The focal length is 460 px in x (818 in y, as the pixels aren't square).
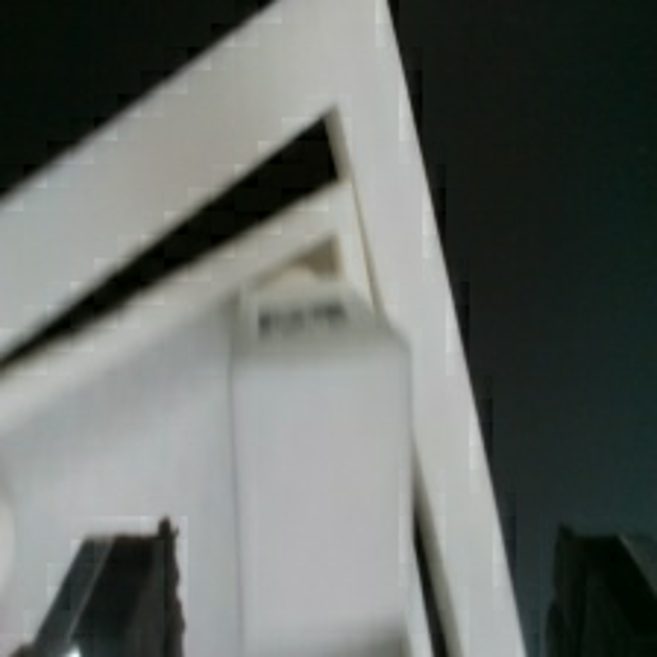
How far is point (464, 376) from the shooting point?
13.9 centimetres

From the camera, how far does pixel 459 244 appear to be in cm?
16.2

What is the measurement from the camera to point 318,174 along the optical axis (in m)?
0.137

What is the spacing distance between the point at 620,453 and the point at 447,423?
87 mm

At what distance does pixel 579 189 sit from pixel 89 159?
15.7cm

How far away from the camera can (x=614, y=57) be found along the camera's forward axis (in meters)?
0.163

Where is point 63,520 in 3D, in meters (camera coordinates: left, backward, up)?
(0.088, -0.151, -0.036)

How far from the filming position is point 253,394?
0.248 ft

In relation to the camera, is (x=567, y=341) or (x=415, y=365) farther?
(x=567, y=341)

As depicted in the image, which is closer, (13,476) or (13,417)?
(13,417)

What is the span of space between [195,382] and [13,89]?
7.2cm

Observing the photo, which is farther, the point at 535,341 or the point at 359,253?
the point at 535,341

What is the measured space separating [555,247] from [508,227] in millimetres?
19

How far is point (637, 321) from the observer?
17.4 centimetres

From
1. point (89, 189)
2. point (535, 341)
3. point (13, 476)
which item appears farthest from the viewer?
point (535, 341)

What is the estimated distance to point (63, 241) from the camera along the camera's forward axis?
0.120 m

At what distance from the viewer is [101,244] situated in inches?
4.76

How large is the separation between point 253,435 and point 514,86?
12.5 centimetres

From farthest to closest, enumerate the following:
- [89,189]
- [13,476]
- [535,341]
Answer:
[535,341]
[13,476]
[89,189]

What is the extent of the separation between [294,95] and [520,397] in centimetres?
10.5

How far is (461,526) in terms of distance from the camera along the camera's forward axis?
144 millimetres

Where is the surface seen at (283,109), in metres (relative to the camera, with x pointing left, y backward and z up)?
(0.013, -0.123, 0.032)

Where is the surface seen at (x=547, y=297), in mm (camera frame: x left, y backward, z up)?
(-77, -168, 5)
